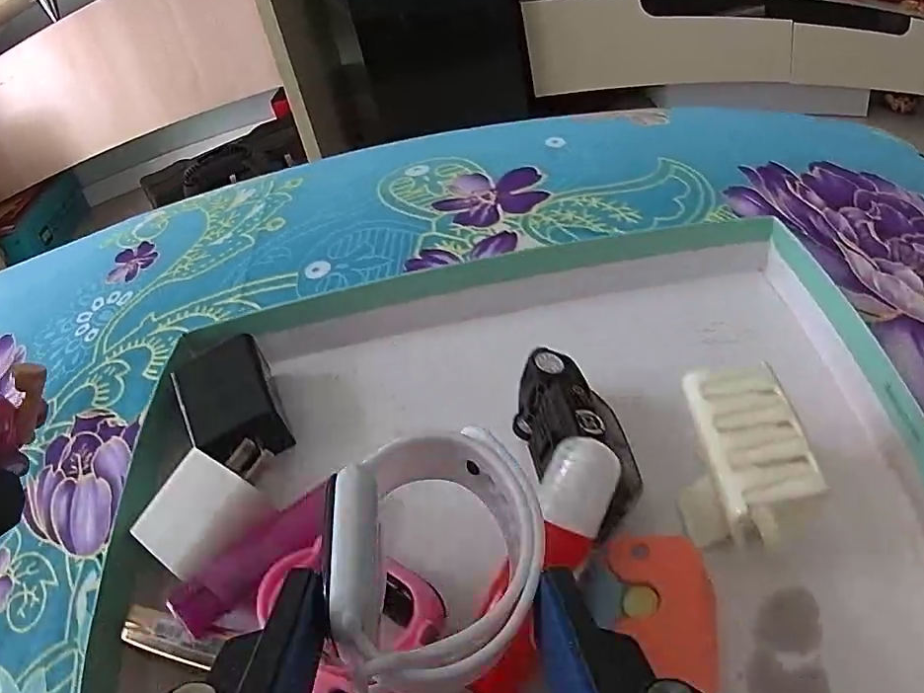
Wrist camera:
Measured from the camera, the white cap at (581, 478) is 0.155 metres away.
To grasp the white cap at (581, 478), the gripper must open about 0.020 metres.
